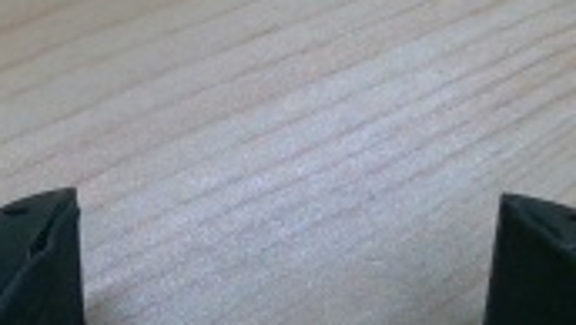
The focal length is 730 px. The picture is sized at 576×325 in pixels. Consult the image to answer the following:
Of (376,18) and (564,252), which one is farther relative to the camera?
(376,18)

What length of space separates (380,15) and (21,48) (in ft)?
0.223

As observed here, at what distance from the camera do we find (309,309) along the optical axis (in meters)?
0.107

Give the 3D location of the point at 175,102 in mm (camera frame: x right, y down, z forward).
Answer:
(-20, -11, 127)

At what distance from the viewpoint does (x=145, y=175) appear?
118 mm

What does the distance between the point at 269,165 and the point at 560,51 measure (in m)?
0.061

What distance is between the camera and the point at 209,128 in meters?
0.124

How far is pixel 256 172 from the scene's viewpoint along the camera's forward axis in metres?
0.120

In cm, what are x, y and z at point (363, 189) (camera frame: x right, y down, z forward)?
(1.2, 0.4, 12.0)

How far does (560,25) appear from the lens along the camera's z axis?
0.145 metres

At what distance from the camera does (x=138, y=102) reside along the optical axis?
12.6cm

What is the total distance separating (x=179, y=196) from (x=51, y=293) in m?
0.041

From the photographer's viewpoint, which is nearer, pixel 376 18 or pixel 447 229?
pixel 447 229

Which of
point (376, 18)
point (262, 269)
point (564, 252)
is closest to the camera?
point (564, 252)

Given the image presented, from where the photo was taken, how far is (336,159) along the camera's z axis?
12.3 centimetres

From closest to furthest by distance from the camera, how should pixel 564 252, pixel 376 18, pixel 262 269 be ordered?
1. pixel 564 252
2. pixel 262 269
3. pixel 376 18

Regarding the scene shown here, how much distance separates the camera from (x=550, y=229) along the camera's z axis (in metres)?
0.084

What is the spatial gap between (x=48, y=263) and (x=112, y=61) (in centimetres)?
6.2

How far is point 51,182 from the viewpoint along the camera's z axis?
116 millimetres

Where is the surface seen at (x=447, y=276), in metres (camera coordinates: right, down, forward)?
(0.024, 0.017, 0.112)

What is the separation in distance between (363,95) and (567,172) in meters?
0.036

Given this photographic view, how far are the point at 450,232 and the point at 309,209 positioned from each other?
0.022 m
